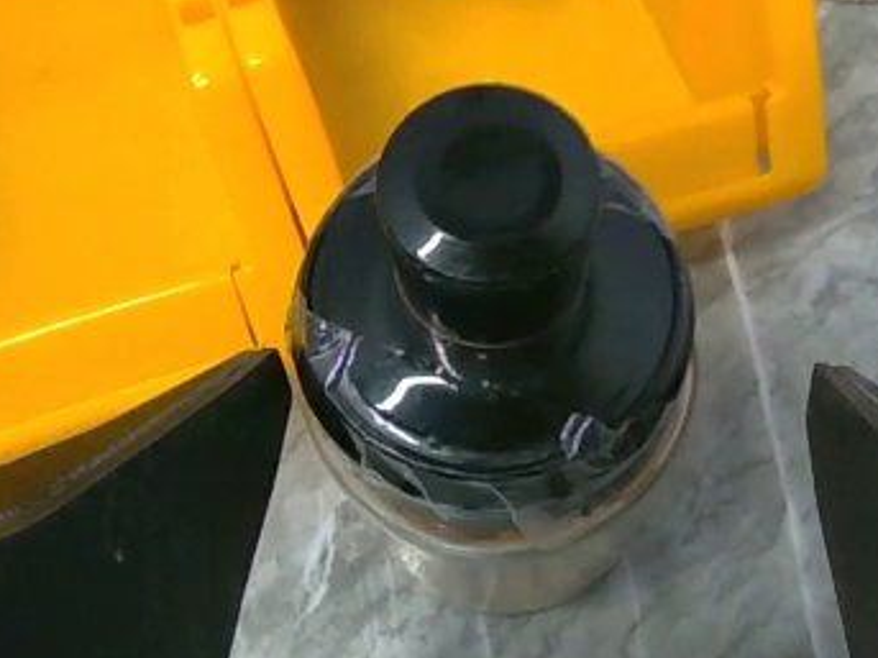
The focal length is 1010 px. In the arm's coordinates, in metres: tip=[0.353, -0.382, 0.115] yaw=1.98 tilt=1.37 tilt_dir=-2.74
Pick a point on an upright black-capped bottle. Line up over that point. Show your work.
Upright black-capped bottle: pixel (495, 334)
Where the gripper would land: (545, 381)
Offset right in the image ≈ -0.007 m
Offset up in the image ≈ -0.008 m (measured in the arm's xy plane; from this camera angle, the point appears above the landing spot)
Image right, in the arm's axes = (cos(yaw), sin(yaw)) = (cos(1.98), sin(1.98)) = (-0.398, 0.917)
Image up, in the arm's axes = (-sin(yaw), cos(yaw)) = (-0.917, -0.398)
Move = offset right × image right + offset up × image up = -0.007 × (-0.398, 0.917) + (-0.008) × (-0.917, -0.398) = (0.010, -0.003) m
Target = tip + move = (0.353, -0.382) + (0.010, -0.003) = (0.363, -0.385) m
Distance to move = √(0.010² + (-0.003)²) = 0.010 m
Lined up to begin with (within 0.02 m)? 0.010 < 0.02, so yes
